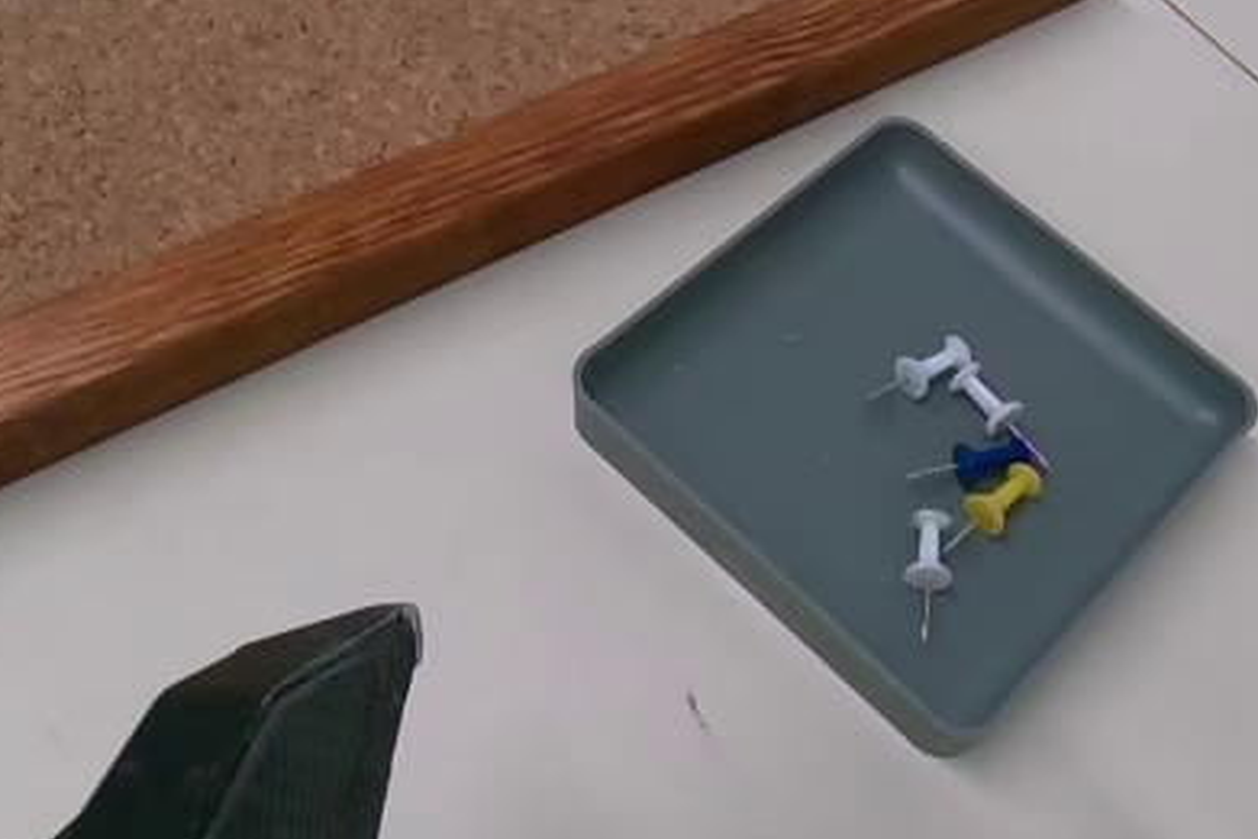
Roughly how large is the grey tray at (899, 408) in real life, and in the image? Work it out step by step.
Real size ≈ 9.1 cm
Opposite edges: (720, 253), (1106, 587)
Size in the image = √((1106 − 720)² + (587 − 253)²) = 510 px
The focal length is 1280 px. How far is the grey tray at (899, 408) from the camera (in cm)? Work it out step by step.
Depth = focal length × real size / size in the image = 1280 × 9.1 / 510 = 22.8 cm
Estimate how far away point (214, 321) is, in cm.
20.5
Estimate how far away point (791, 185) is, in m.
0.241
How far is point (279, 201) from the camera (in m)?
0.220
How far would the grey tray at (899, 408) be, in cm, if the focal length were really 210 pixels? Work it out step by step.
Depth = focal length × real size / size in the image = 210 × 9.1 / 510 = 3.7 cm
